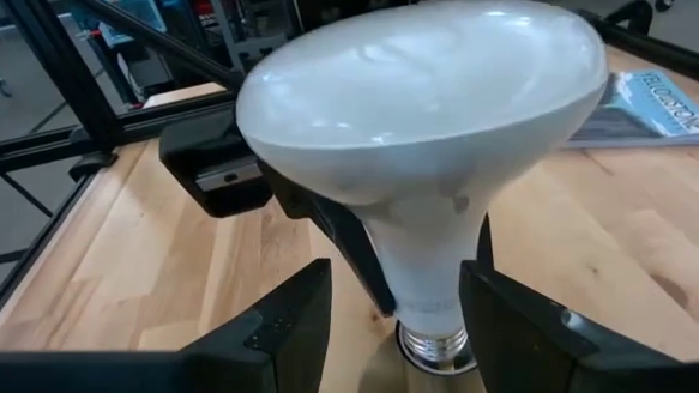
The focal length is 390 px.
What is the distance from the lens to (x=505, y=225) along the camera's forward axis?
303 millimetres

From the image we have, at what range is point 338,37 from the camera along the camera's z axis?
0.327ft

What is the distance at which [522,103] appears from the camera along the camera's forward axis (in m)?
0.072

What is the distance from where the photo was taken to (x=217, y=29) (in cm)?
241.5

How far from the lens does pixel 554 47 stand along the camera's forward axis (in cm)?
8.1

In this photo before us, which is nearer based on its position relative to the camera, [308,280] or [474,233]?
[308,280]

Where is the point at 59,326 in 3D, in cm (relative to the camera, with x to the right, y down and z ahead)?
(-22.7, 10.2, 30.6)

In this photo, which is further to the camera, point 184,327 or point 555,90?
point 184,327

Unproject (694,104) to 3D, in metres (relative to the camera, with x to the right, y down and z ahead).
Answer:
(0.335, -0.089, 0.367)

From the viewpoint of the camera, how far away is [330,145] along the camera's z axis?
75mm

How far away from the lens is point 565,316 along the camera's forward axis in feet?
0.228

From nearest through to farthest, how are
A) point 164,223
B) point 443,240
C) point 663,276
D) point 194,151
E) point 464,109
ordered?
point 464,109, point 443,240, point 194,151, point 663,276, point 164,223

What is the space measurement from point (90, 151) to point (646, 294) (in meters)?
0.639

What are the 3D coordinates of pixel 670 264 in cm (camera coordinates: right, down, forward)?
(21.2, 4.5, 24.9)

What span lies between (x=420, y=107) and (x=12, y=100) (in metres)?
4.066

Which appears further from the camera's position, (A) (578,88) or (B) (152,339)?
(B) (152,339)

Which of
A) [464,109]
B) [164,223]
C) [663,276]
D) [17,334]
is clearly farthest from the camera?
[164,223]

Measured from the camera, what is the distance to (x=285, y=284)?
85 millimetres

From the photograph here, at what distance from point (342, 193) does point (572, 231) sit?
26.3 centimetres

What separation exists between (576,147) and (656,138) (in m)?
0.066

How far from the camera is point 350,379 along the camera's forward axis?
22.9cm

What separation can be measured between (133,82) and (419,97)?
262.3cm

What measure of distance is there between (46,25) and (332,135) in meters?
0.560
